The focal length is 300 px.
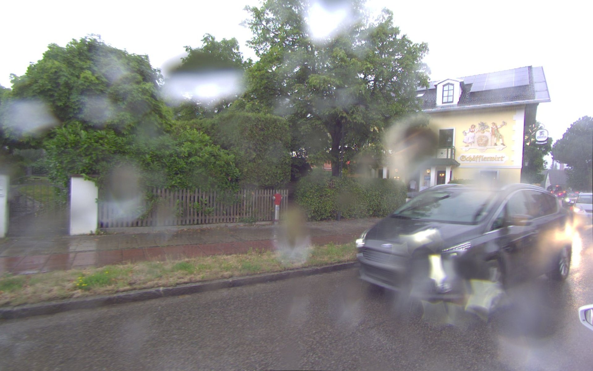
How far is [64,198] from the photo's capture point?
23.0ft

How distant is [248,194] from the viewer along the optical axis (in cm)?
954

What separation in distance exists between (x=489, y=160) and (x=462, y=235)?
66.3ft

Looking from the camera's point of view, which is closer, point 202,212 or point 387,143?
point 202,212

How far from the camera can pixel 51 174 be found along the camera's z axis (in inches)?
300

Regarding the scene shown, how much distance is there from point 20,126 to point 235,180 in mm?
5081

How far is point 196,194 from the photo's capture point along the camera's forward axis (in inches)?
338

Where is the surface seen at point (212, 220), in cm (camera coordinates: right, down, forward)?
(-252, 93, 887)

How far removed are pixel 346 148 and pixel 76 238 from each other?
9767 mm

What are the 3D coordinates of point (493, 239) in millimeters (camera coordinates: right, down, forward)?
(2571, 648, 4008)

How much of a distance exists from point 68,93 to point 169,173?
268 cm

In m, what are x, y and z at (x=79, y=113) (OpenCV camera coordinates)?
(-4.93, -1.61, 6.85)

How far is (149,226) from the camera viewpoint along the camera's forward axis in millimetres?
7781

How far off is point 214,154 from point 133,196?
2.58 meters

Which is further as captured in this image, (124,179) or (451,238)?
(124,179)

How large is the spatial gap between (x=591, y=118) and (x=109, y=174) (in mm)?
91367

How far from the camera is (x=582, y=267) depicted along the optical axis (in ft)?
20.4

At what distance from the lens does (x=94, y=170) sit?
23.4 feet

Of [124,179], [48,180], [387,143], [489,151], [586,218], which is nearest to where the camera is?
[124,179]

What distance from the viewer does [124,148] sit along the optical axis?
23.9 feet

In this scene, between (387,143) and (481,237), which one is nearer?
(481,237)

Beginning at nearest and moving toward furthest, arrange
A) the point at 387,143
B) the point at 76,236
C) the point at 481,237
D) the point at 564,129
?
the point at 481,237, the point at 76,236, the point at 387,143, the point at 564,129

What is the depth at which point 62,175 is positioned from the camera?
7.04 metres
